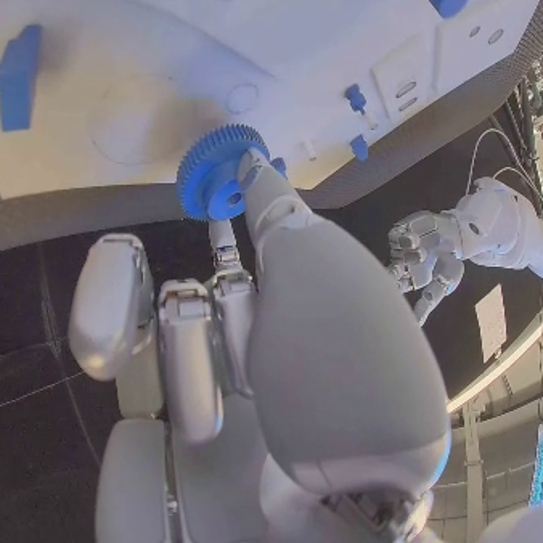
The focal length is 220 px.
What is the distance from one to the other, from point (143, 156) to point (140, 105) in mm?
41

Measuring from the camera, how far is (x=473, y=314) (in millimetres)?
810

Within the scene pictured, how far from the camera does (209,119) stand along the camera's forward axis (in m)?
0.128

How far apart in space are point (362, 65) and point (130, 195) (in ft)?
0.679

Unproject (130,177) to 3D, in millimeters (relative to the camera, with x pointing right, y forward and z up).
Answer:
(-106, 137, 55)

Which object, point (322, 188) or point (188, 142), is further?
point (322, 188)

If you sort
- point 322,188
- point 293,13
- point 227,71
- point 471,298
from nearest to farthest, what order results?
point 293,13
point 227,71
point 322,188
point 471,298

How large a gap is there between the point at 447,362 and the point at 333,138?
118.8 cm

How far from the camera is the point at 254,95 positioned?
4.91 inches

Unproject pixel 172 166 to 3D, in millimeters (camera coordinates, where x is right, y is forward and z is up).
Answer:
(-78, 152, 65)

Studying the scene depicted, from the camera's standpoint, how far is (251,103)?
0.131 m

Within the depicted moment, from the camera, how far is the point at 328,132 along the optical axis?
21.0 cm

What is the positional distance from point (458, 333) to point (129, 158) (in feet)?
4.337

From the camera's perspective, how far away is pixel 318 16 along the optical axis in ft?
0.245

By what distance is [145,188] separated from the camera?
0.159 meters

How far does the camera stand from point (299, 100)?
0.146 meters

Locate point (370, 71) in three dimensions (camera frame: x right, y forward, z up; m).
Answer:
(0.081, 0.136, 0.132)

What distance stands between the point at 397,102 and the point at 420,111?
0.355ft

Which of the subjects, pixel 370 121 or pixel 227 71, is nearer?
pixel 227 71

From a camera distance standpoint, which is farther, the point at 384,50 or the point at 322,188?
the point at 322,188

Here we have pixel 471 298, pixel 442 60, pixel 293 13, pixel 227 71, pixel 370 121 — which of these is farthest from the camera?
pixel 471 298

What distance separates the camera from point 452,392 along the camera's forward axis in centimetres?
87.8

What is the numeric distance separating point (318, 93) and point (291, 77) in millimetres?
39
